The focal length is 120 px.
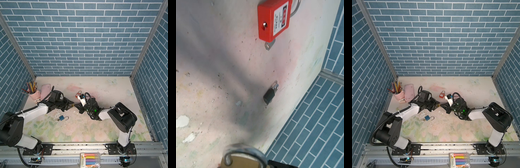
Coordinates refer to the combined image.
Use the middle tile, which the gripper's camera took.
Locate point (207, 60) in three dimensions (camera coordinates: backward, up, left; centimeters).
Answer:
(-12.9, 2.4, 5.9)

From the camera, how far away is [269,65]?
0.798ft

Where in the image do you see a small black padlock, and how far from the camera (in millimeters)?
(270, 94), 285 millimeters

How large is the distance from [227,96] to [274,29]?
10.9 centimetres

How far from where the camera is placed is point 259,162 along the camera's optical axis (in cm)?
8.5

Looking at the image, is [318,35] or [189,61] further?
[318,35]

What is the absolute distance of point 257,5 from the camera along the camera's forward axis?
0.158 metres

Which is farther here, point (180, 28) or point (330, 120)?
point (330, 120)

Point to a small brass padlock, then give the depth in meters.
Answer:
[245, 167], 0.084 meters

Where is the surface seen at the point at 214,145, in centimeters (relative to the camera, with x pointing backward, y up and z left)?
(-20.3, -10.9, 8.7)

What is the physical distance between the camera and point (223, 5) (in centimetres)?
12.3

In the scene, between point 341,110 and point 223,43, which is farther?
point 341,110

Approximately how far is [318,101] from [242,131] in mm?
610

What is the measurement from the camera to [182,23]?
3.87 inches

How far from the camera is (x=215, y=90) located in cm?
15.5

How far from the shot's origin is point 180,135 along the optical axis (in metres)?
0.134

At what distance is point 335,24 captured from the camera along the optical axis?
53.3cm

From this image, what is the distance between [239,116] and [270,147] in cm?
57.1

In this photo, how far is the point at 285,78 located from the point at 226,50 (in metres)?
0.227
